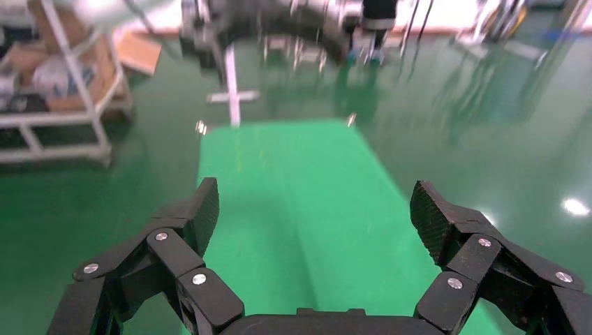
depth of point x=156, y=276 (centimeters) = 9.8
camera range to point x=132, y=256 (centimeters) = 9.5
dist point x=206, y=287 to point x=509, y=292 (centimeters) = 9.2
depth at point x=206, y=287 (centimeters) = 8.0
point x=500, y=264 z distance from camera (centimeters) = 9.7
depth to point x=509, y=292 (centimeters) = 9.4
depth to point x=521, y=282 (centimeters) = 9.1
